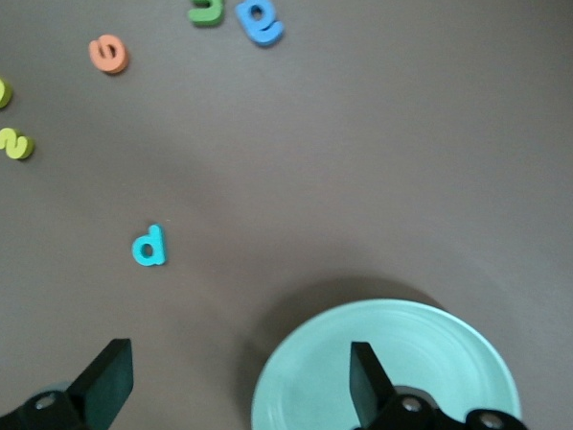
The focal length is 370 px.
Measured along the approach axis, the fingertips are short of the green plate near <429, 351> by 4.6 inches.
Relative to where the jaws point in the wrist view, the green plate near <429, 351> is 2.4 inches down.
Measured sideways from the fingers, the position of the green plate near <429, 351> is 5.4 inches right.
